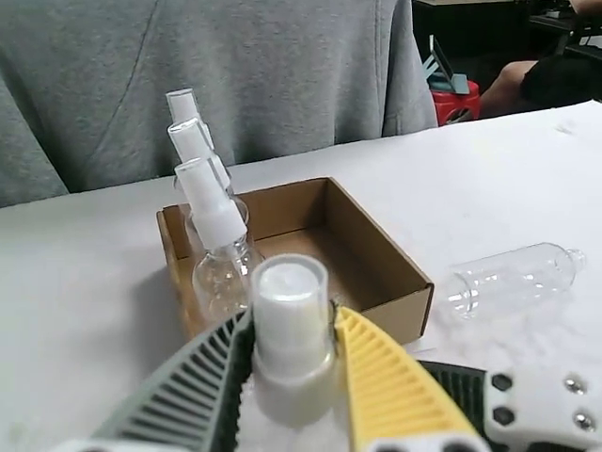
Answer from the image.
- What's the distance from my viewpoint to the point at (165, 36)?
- Its depth is about 43.5 centimeters.
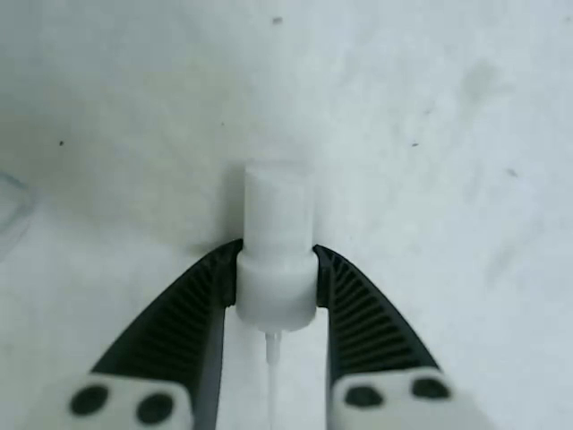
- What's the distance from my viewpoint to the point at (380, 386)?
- Its depth is about 7.8 centimeters.
